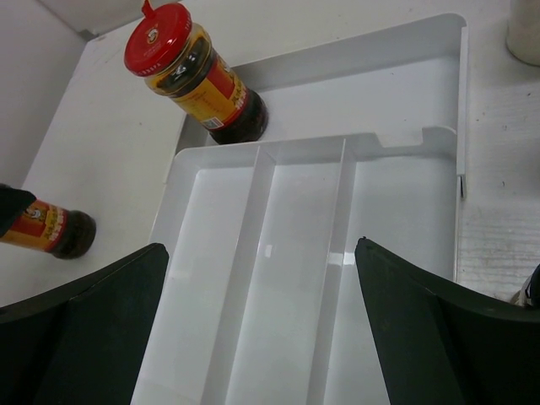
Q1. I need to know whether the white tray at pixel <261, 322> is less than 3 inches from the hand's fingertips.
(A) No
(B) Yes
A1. (A) No

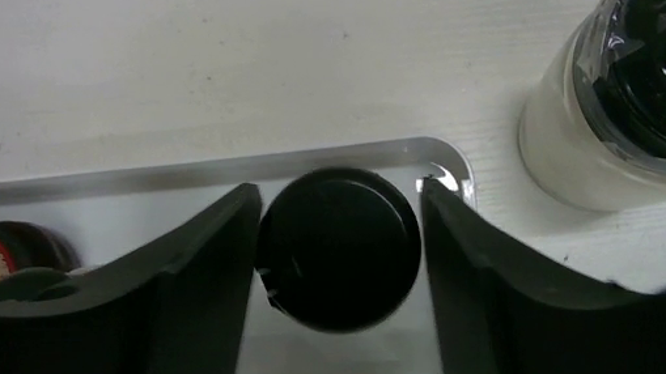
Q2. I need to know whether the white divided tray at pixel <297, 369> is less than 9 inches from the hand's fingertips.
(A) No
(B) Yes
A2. (B) Yes

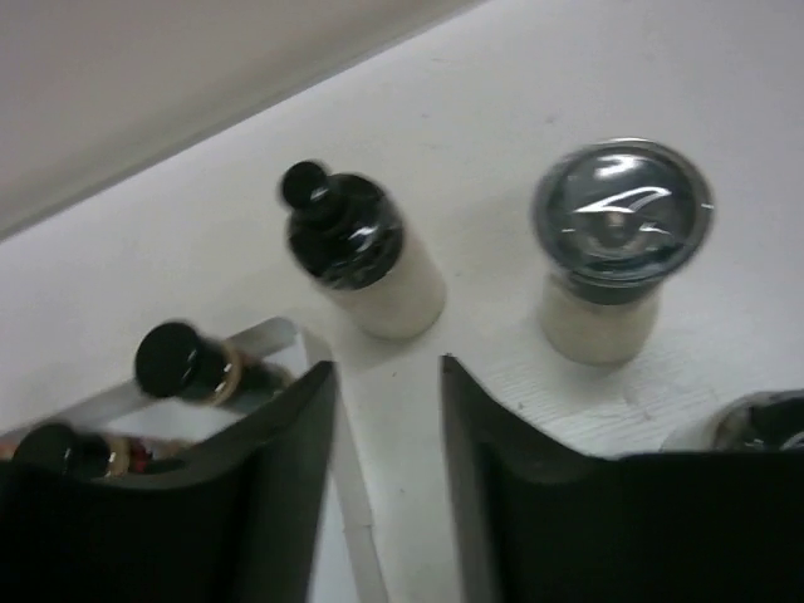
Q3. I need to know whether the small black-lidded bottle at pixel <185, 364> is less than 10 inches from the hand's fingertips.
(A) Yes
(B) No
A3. (A) Yes

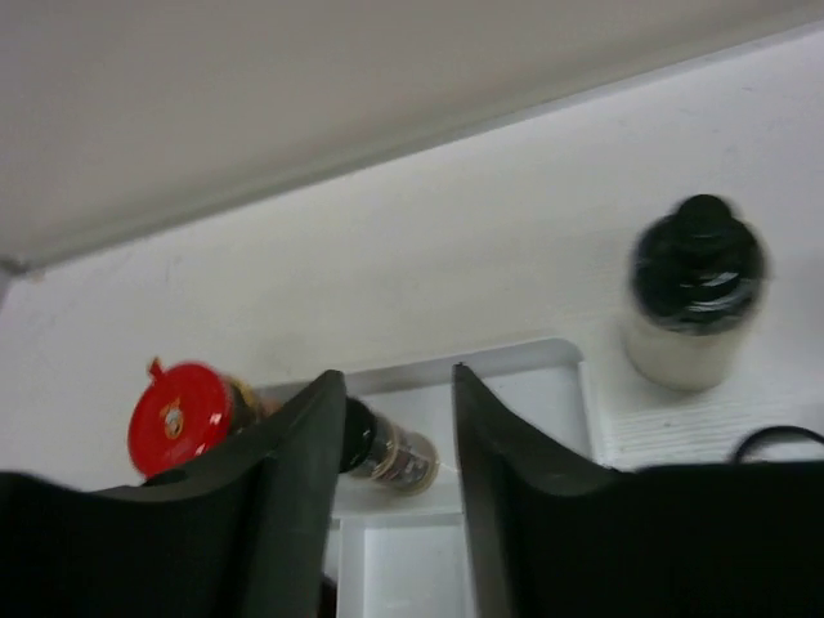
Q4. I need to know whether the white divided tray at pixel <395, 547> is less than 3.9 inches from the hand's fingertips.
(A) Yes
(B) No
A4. (B) No

